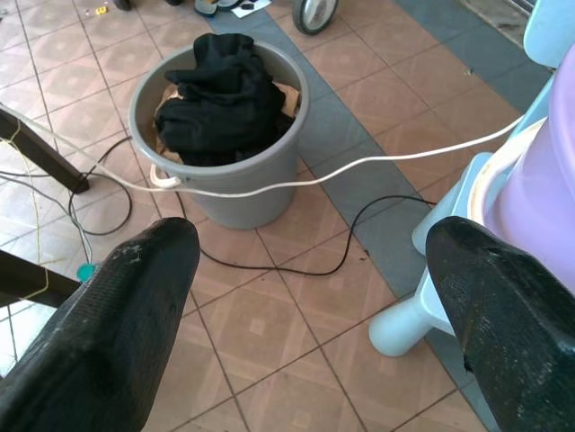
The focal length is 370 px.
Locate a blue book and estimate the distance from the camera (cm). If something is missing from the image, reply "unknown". unknown
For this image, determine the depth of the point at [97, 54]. 114 cm
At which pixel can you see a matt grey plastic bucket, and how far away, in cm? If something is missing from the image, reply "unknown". [234, 193], 67 cm
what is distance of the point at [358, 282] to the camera 82 cm
